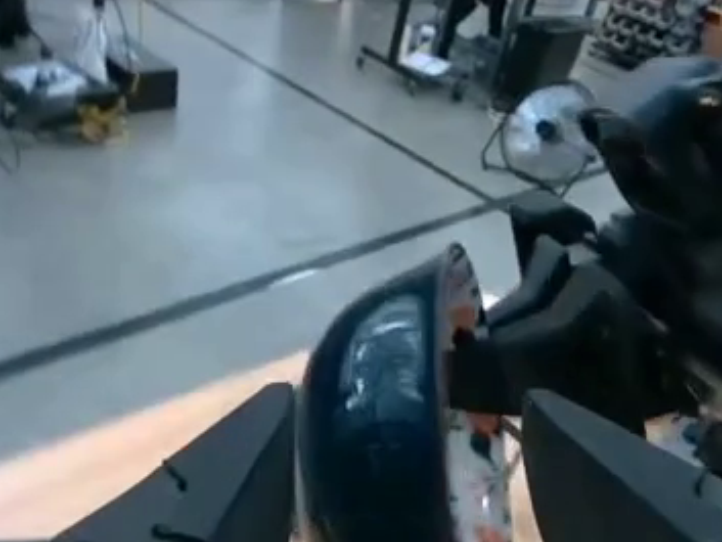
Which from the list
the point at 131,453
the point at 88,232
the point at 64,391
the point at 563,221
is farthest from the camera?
the point at 88,232

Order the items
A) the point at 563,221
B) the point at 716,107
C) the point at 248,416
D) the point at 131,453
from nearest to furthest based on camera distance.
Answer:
the point at 248,416 < the point at 716,107 < the point at 563,221 < the point at 131,453

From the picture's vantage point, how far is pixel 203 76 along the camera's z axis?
4143mm

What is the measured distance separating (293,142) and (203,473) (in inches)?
143.90

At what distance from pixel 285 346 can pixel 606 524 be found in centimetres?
218.8

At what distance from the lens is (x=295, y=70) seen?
4659 millimetres

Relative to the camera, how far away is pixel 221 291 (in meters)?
2.412

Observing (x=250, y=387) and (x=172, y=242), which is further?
(x=172, y=242)

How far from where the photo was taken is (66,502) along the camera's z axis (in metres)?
0.420

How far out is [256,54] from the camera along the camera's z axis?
4.763 m

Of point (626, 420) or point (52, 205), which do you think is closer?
point (626, 420)

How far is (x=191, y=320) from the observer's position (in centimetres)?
224.9

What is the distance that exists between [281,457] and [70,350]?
211.1cm

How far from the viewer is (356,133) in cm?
393.7

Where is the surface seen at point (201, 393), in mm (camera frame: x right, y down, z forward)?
(-128, 99, 527)

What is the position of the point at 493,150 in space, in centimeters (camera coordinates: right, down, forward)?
(83.1, -75.1, 420.0)

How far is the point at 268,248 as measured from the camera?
8.984 feet

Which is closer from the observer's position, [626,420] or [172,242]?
[626,420]

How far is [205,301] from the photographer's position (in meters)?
2.337

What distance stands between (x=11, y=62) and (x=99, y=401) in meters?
2.256

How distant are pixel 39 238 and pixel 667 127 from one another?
256.7cm

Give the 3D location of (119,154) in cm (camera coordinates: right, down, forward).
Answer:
(-112.5, -53.9, 309.7)

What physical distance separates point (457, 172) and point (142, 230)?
6.072 ft
